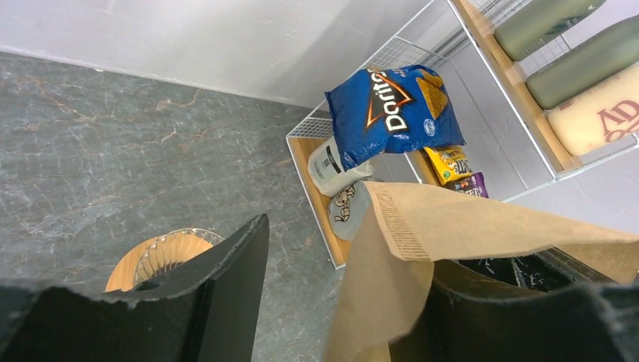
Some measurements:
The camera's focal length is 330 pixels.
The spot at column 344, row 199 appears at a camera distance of 0.640 m.
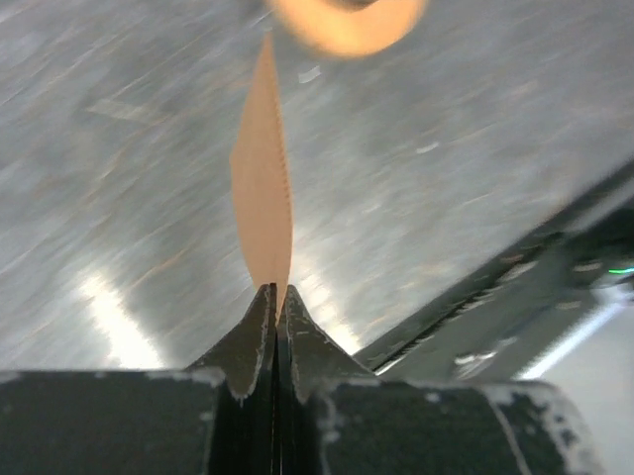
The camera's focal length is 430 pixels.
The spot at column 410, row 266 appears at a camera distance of 0.478 m.
